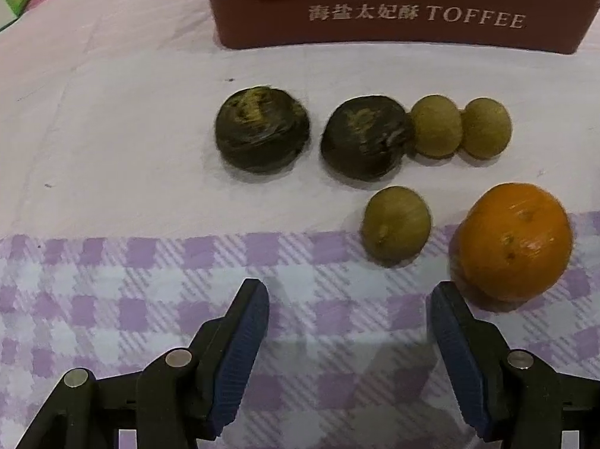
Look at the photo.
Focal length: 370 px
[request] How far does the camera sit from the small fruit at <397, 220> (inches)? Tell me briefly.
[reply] The small fruit at <397, 220> lies at roughly 4.6 inches from the camera.
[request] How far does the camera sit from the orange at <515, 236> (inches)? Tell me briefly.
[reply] The orange at <515, 236> lies at roughly 4.1 inches from the camera.
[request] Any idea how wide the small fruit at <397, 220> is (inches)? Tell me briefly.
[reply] The real-world width of the small fruit at <397, 220> is close to 0.9 inches.
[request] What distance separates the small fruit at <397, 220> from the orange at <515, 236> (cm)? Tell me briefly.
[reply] distance from the small fruit at <397, 220> to the orange at <515, 236> is roughly 3.9 centimeters
